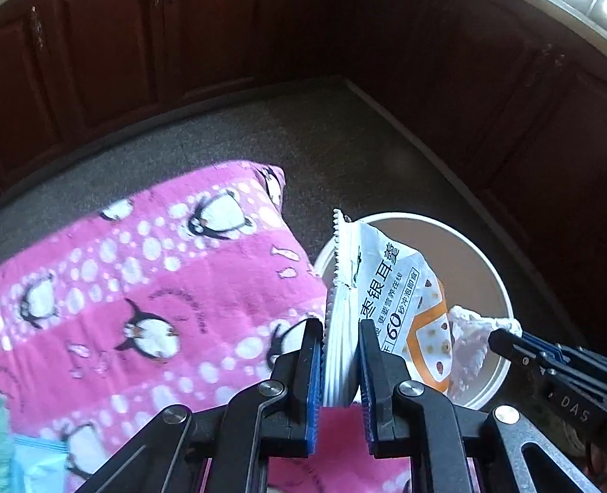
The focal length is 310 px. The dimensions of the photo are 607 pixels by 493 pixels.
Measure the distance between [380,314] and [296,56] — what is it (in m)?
1.328

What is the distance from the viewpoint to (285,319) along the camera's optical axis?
223mm

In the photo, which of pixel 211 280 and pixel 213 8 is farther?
pixel 213 8

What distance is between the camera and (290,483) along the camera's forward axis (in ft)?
0.523

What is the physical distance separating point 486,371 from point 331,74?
1425mm

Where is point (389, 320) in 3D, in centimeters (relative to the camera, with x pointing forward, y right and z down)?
(13.7, 3.9, 3.4)

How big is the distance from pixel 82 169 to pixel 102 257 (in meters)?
1.058

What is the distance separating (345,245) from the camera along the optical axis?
0.125m

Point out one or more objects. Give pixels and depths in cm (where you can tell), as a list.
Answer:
- white bin (486, 274): 37.2 cm
- blue packet (34, 477)
- table (149, 279): 22.9 cm
- grey floor (241, 132): 114.7 cm

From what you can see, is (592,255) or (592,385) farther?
(592,255)

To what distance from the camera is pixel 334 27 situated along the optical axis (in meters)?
1.103

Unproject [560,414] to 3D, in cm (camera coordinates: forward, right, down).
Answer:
(10.0, 12.7, 8.5)

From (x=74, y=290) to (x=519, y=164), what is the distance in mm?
1073

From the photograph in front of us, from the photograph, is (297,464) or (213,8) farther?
(213,8)

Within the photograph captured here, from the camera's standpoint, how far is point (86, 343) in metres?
0.193

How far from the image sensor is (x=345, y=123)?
4.071ft

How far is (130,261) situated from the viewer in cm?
23.5

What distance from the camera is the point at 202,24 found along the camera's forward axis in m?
0.838
